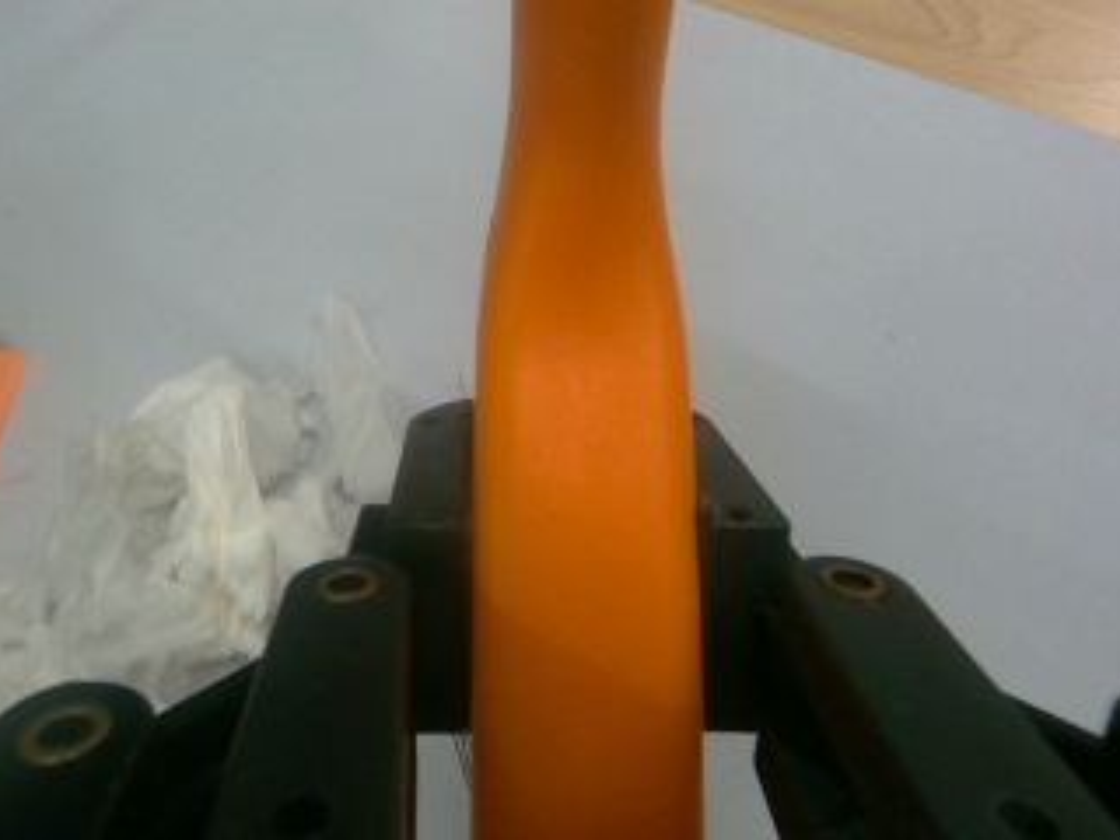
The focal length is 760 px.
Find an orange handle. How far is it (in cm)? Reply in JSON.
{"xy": [586, 659], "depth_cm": 7.2}
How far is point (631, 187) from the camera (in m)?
0.09
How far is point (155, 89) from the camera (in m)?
0.30
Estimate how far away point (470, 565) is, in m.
0.08
